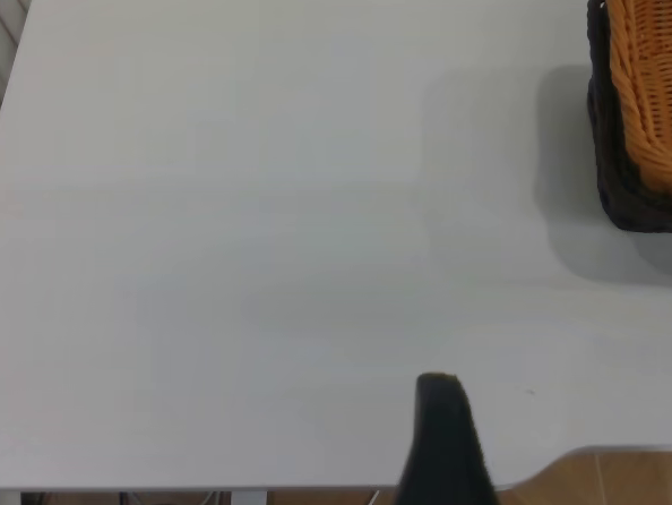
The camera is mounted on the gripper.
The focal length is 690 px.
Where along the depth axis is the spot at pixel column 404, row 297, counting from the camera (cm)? About 50.8cm from the camera.
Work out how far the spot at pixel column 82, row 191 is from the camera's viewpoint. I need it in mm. About 557mm from the camera.
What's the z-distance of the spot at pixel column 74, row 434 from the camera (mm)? I'd say 466mm.
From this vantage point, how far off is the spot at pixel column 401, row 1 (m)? It's 0.645m away.
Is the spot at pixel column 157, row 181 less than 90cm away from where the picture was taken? yes
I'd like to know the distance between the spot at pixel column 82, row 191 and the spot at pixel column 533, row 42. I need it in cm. Estimated: 40.4cm.
